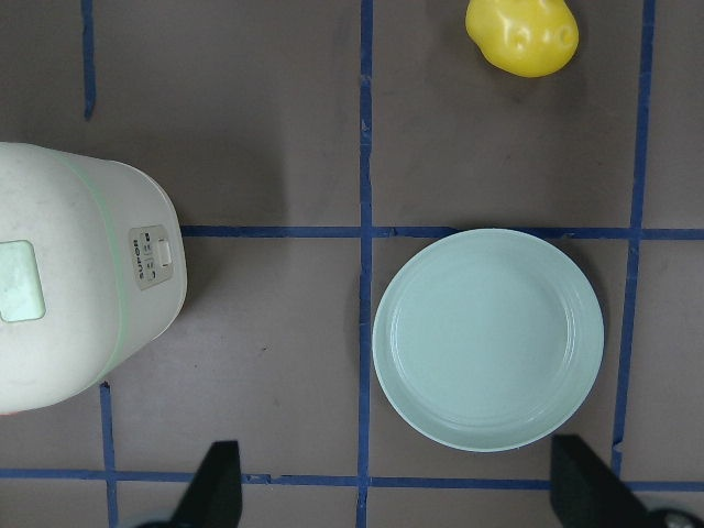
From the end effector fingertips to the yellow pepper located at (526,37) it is 35.3 cm.
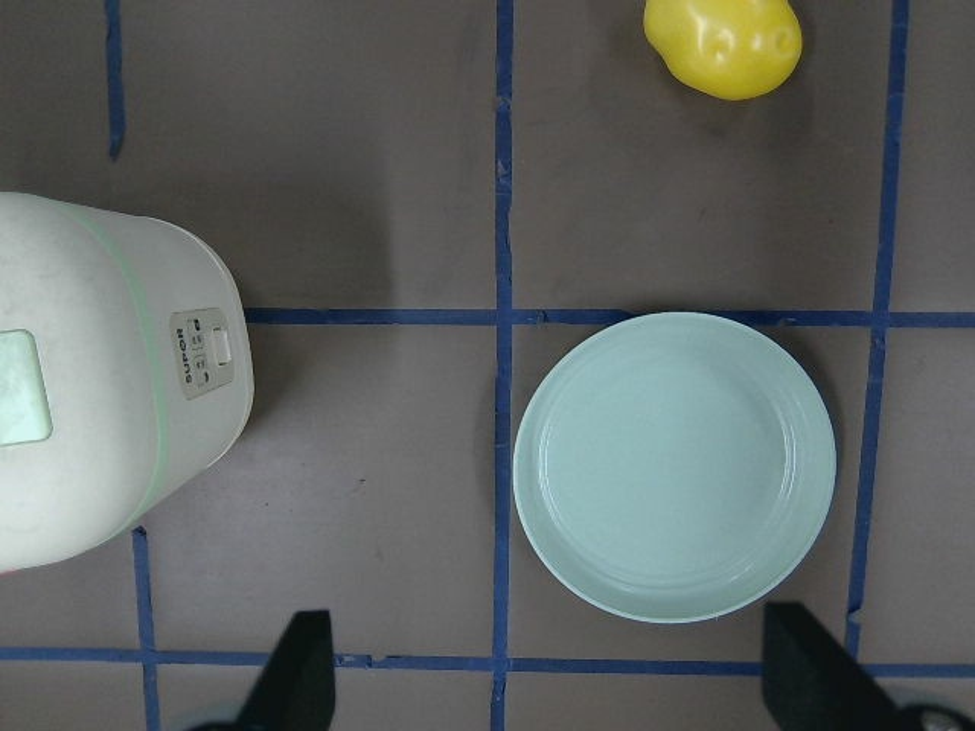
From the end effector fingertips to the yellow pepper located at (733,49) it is 34.9 cm.
